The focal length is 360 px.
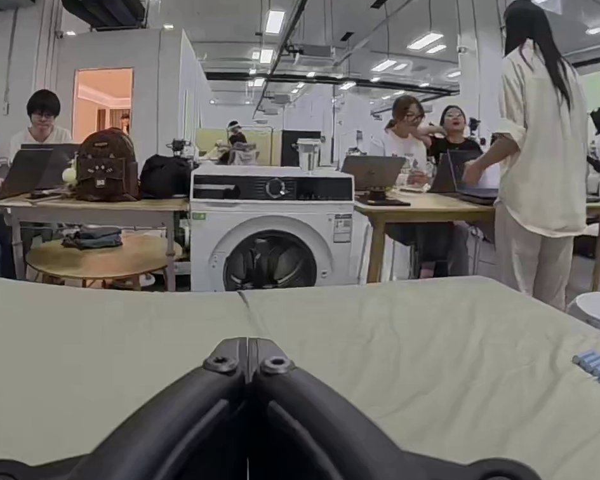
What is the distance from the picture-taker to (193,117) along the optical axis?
21.179 ft

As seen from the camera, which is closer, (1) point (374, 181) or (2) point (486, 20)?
(1) point (374, 181)

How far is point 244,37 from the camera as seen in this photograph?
6.95 metres

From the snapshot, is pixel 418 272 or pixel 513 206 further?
pixel 418 272

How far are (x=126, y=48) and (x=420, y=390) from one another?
645.1cm

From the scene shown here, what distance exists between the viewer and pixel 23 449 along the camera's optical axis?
295 mm

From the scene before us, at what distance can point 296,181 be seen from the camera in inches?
49.05

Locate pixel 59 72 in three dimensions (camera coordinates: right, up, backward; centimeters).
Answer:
(-408.1, 277.6, -474.0)

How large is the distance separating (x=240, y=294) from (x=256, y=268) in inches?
19.80

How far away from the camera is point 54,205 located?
1.09m

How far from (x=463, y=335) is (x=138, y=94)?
20.053 ft

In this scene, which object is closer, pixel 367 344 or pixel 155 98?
pixel 367 344

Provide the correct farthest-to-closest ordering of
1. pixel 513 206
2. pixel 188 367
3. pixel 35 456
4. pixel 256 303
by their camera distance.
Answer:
pixel 513 206
pixel 256 303
pixel 188 367
pixel 35 456

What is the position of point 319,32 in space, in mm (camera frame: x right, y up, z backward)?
(568, 4745, -7434)

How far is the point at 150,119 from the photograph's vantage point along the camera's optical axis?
17.904 ft

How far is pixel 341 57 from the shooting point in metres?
7.55

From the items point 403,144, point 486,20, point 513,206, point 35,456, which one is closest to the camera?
point 35,456

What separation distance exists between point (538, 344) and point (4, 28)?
23.093 feet

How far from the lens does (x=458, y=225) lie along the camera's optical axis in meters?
2.10

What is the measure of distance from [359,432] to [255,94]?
7982mm

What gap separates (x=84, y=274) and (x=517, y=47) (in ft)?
6.20

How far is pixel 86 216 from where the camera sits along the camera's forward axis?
3.820 ft

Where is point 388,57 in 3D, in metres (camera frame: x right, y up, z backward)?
(2.187, 4.121, -7.524)
